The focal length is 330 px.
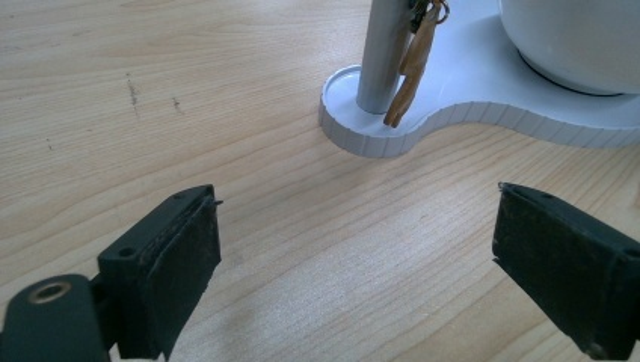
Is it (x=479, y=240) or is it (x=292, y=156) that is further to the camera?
(x=292, y=156)

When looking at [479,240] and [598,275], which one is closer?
[598,275]

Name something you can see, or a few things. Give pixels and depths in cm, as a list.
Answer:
- brown key tag (411, 64): 11.6 cm

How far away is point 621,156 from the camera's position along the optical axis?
184 millimetres

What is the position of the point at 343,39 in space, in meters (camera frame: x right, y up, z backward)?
(0.016, 0.099, -0.230)

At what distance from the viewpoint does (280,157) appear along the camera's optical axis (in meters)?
0.17

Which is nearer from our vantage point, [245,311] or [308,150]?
[245,311]

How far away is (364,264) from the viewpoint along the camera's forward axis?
0.454ft

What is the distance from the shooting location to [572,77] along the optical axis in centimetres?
18.1

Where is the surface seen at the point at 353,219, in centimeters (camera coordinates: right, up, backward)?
(1.5, -1.7, -15.0)

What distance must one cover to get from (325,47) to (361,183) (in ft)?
0.37

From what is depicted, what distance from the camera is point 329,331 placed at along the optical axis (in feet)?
0.40

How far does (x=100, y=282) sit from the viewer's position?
0.06m

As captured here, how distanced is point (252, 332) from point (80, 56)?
0.20 m

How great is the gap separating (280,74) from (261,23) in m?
0.06

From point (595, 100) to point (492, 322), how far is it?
153 mm

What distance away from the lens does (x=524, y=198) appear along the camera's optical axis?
7.9 cm

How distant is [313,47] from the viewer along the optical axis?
0.22m
